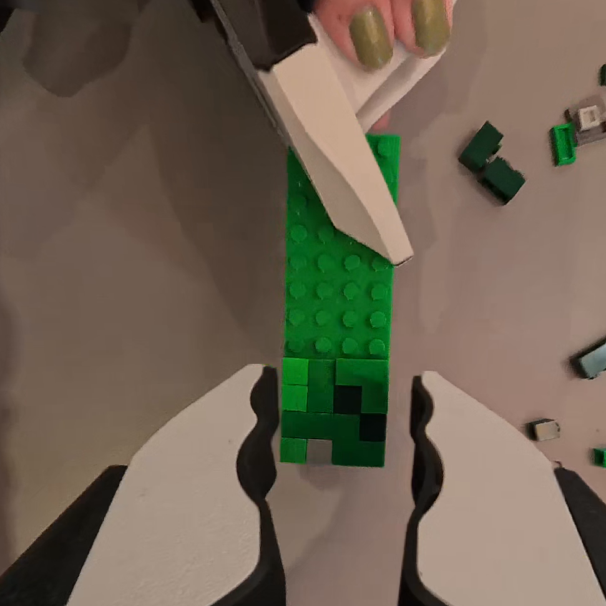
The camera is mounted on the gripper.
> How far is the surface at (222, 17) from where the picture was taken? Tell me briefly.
Roughly 141mm from the viewpoint.
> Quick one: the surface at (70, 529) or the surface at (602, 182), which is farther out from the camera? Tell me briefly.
The surface at (602, 182) is the more distant one.
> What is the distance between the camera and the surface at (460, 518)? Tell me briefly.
74mm from the camera.
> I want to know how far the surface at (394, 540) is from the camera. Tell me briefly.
203mm, roughly.
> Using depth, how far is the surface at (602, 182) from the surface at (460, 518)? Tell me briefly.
My estimate is 205mm.
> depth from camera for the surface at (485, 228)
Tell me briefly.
The surface at (485, 228) sits about 225mm away.
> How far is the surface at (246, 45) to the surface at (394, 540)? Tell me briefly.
About 184mm.
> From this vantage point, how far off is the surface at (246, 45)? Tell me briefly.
The depth is 129mm.
